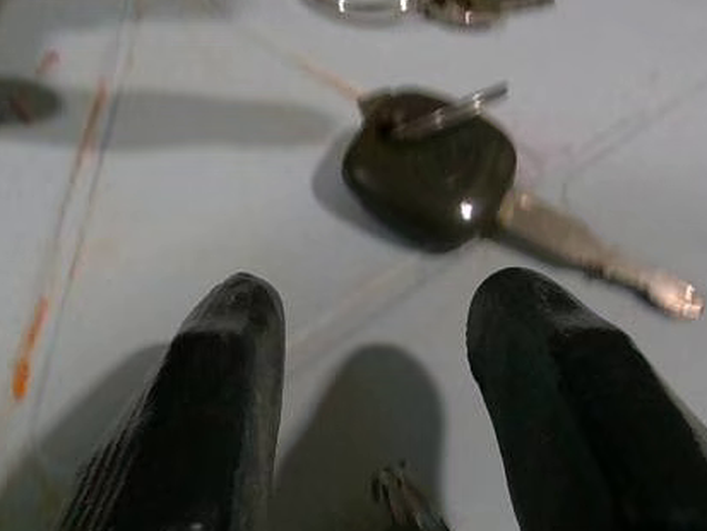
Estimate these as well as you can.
Which lies at a shorter distance from the camera: pixel (534, 304) or the car key at (428, 172)?
Options: pixel (534, 304) | the car key at (428, 172)
=> pixel (534, 304)
Is the separation between pixel (16, 36) and the camera under 8cm?
Options: Yes | No
=> No
Is the distance from the camera to pixel (435, 173) smaller than the distance from the camera to pixel (627, 100)?
Options: Yes | No
=> Yes
For this image, is the camera closer to pixel (320, 521) or not, when compared with pixel (495, 132)?
Options: Yes | No
=> Yes
how far away is pixel (356, 374) from the camera in this shot
Options: 22.9cm | 11.9cm | 6.2cm | 3.2cm
=> 11.9cm
